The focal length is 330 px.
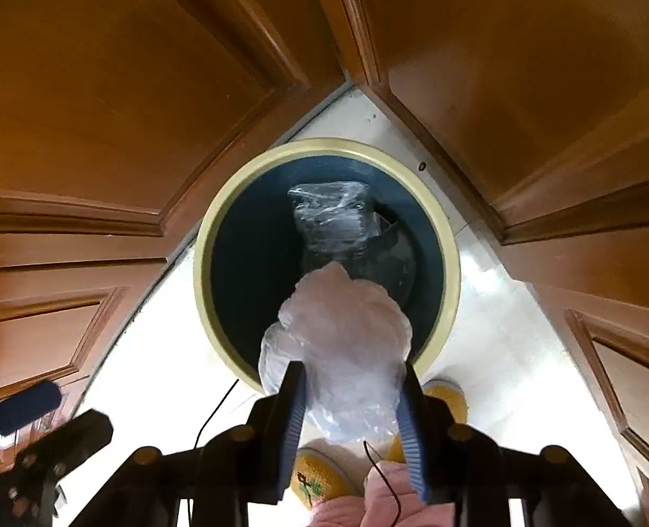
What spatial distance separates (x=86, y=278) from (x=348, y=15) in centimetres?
45.4

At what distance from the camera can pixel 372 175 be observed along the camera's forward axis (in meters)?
0.294

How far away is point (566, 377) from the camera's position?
0.420m

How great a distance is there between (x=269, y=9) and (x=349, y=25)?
0.079 meters

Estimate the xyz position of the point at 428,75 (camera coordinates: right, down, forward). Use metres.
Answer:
(0.079, -0.151, 0.219)

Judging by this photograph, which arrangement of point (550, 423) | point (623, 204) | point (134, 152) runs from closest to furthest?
point (623, 204) < point (134, 152) < point (550, 423)

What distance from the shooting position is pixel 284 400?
0.091m

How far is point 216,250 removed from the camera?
30.9 centimetres

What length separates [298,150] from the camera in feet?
0.861

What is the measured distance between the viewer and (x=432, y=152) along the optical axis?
0.364 metres

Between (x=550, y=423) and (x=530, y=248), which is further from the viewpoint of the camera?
(x=550, y=423)

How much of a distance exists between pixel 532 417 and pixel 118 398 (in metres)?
0.914

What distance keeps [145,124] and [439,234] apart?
299 mm

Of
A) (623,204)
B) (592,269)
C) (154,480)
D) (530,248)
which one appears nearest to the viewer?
(154,480)

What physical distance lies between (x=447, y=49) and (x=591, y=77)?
0.111m

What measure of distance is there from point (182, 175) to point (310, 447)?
0.505 m

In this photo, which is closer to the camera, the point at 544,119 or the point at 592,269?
the point at 544,119

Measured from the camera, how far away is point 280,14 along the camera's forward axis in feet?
0.827

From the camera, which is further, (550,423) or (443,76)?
(550,423)

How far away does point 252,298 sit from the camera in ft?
1.233

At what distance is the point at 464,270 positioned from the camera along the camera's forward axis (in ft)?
1.534

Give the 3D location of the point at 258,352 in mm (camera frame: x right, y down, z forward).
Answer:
(-70, 92, 326)

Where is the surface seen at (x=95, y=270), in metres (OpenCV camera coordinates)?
(-0.322, 0.004, 0.374)
